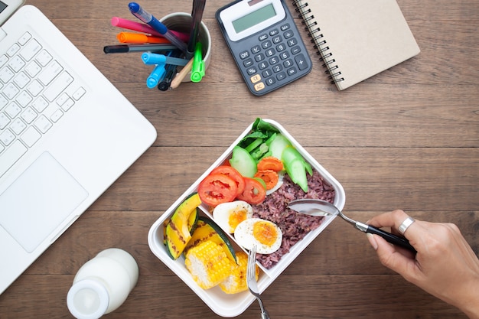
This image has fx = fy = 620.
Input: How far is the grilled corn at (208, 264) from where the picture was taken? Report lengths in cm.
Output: about 80.8 cm
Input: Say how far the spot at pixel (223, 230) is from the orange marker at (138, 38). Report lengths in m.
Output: about 0.274 m
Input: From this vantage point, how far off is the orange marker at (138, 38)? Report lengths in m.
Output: about 0.768 m
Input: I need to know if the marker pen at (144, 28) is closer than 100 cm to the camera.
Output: yes
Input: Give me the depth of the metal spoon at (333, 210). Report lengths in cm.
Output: about 80.0 cm
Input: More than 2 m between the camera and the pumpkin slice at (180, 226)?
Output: no
